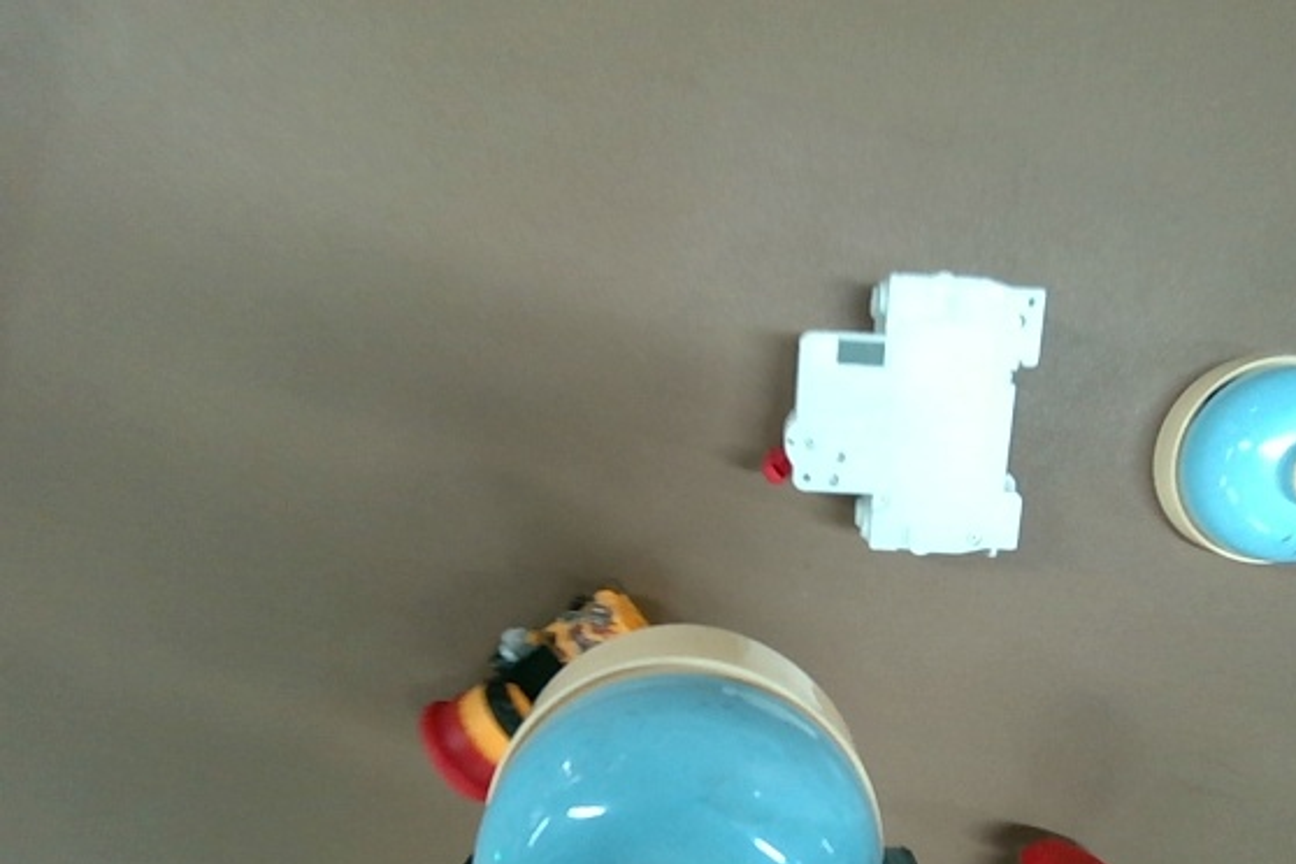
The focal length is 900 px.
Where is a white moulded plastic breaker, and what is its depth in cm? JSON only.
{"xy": [900, 423], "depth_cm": 25.2}
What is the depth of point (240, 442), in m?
0.294
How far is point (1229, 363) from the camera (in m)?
0.277
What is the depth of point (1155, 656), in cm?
30.2
